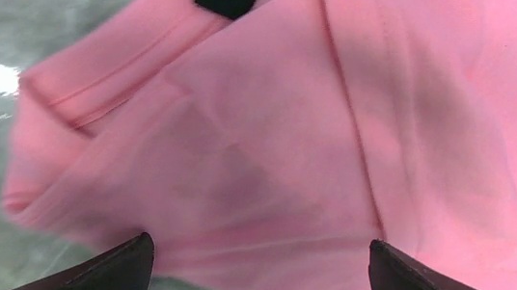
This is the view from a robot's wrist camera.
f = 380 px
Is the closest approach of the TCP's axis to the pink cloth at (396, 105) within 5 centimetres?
No
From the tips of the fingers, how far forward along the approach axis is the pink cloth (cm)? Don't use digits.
Five centimetres
